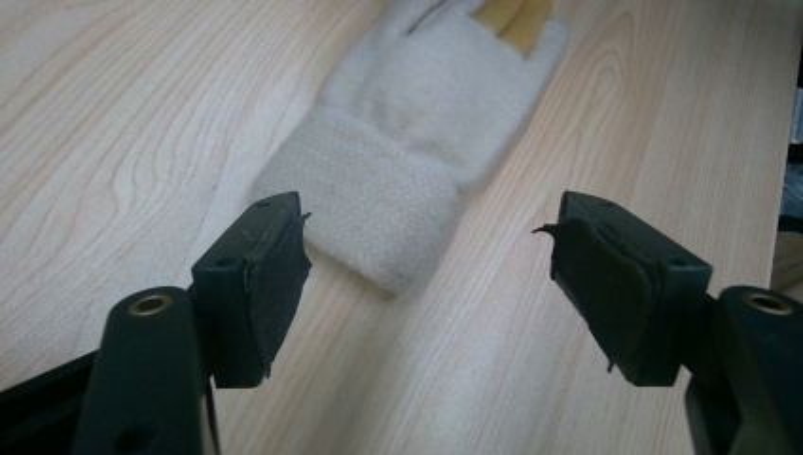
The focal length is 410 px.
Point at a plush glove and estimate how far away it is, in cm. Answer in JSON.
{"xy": [400, 139], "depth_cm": 16.8}
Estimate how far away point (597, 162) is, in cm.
21.0
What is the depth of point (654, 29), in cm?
25.4
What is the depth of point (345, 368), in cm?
15.4
